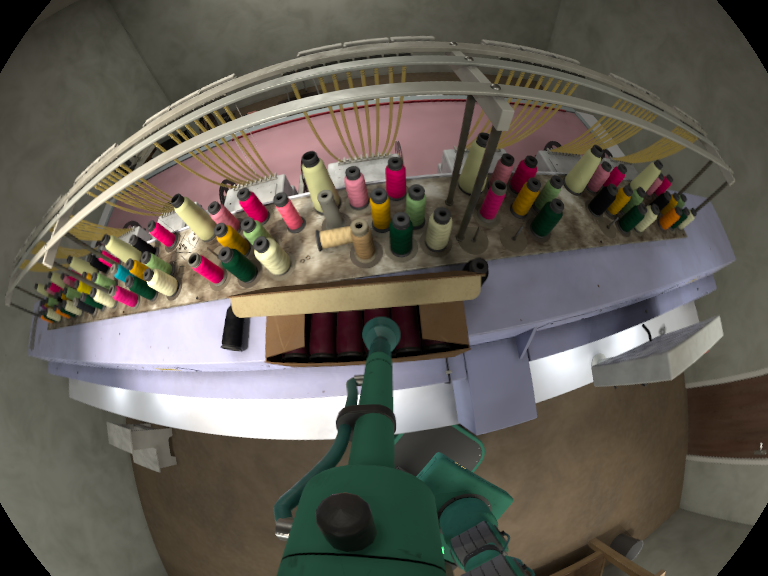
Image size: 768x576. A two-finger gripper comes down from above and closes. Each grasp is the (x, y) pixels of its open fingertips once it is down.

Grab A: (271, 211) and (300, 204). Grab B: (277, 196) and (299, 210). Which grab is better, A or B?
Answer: A

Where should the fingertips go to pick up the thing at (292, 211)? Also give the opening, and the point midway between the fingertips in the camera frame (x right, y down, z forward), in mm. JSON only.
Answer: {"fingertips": [[269, 210], [302, 203]], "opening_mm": 78, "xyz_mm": [-211, -174, 525]}

